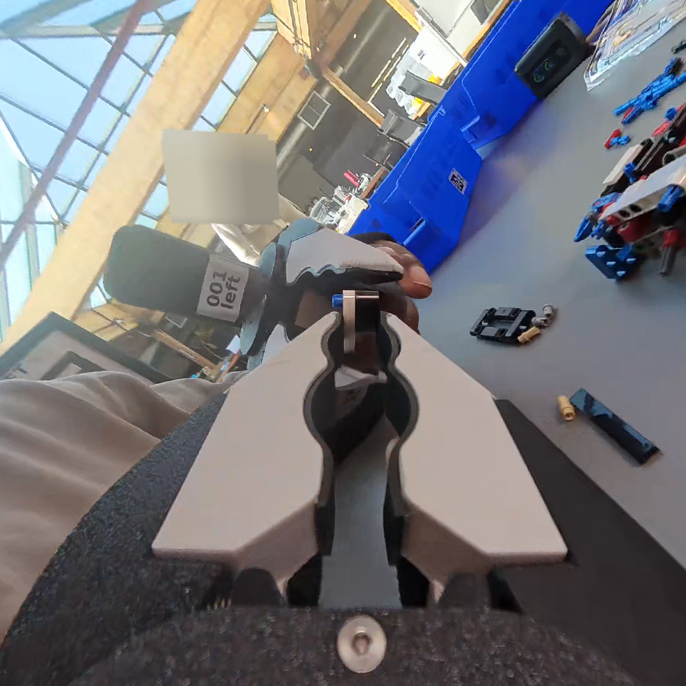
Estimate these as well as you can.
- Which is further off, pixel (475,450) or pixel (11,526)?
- pixel (11,526)
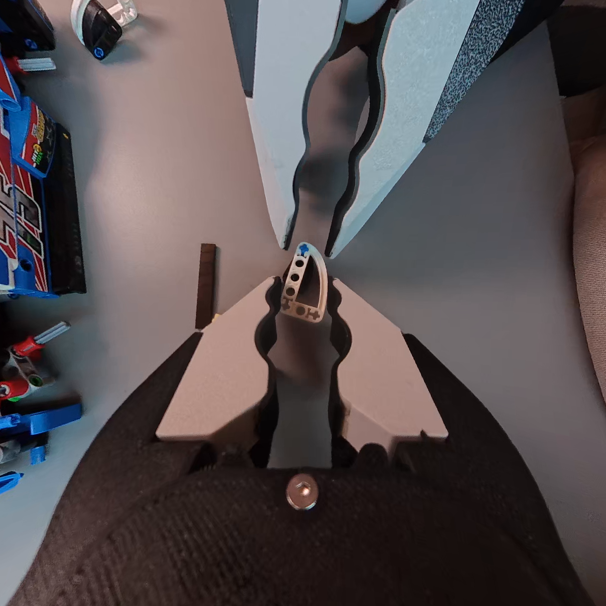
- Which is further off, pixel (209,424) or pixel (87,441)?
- pixel (87,441)
